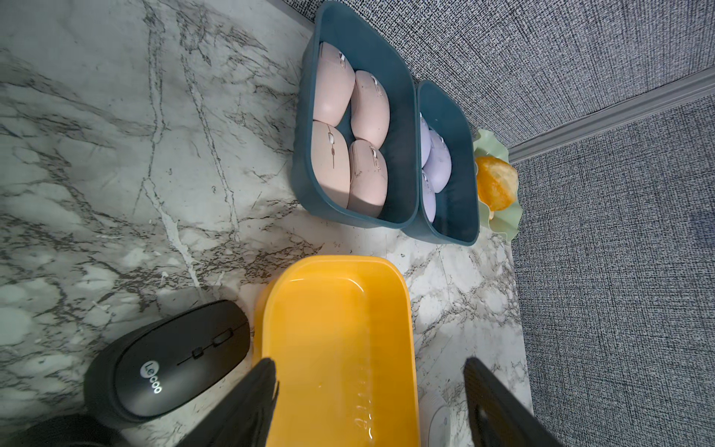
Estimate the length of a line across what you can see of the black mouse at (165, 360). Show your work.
Physical span ≈ 5.6 cm
Edge pixels: (150, 324), (184, 403)
Span in the image = √((184 − 150)² + (403 − 324)²) = 86 px
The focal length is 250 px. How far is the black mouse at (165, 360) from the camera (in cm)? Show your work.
Depth = focal length × physical span ÷ span in the image = 250 × 5.6 ÷ 86 = 16.3 cm
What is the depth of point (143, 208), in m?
0.194
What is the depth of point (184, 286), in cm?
20.3
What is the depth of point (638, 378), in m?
0.520
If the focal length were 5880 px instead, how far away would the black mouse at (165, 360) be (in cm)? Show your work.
Depth = focal length × physical span ÷ span in the image = 5880 × 5.6 ÷ 86 = 382.9 cm
